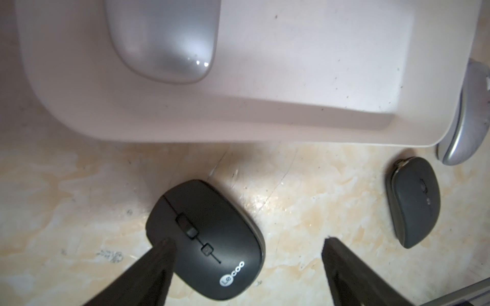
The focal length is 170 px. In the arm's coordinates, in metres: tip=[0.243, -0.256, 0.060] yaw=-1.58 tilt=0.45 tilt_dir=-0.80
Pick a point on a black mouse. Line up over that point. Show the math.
Black mouse: pixel (218, 238)
Going straight down, the gripper lands at: (234, 221)
Offset right in the picture ~ -0.011 m
Offset up in the picture ~ -0.009 m
Picture right, in the arm's axes = (cos(yaw), sin(yaw)) = (cos(-1.58), sin(-1.58)) = (-0.009, -1.000)
Picture up, in the arm's axes = (-sin(yaw), cos(yaw)) = (1.000, -0.009)
Move = offset right * picture right + offset up * picture up = -0.011 * (-0.009, -1.000) + (-0.009) * (1.000, -0.009) = (-0.009, 0.011) m
Target = tip + move = (0.243, -0.256) + (-0.009, 0.011) = (0.234, -0.245) m
Length of the move = sqrt((-0.009)**2 + 0.011**2) = 0.014 m
Lined up before moving (within 0.02 m)? 0.014 < 0.02, so yes
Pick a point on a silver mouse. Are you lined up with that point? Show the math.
Silver mouse: pixel (164, 33)
Going straight down, the gripper lands at: (234, 221)
Offset right in the picture ~ -0.037 m
Offset up in the picture ~ 0.108 m
Picture right, in the arm's axes = (cos(yaw), sin(yaw)) = (cos(-1.58), sin(-1.58)) = (-0.009, -1.000)
Picture up, in the arm's axes = (-sin(yaw), cos(yaw)) = (1.000, -0.009)
Move = offset right * picture right + offset up * picture up = -0.037 * (-0.009, -1.000) + 0.108 * (1.000, -0.009) = (0.108, 0.036) m
Target = tip + move = (0.243, -0.256) + (0.108, 0.036) = (0.351, -0.220) m
Length of the move = sqrt(0.108**2 + 0.036**2) = 0.114 m
Lined up (within 0.02 m)? 0.114 >= 0.02, so no
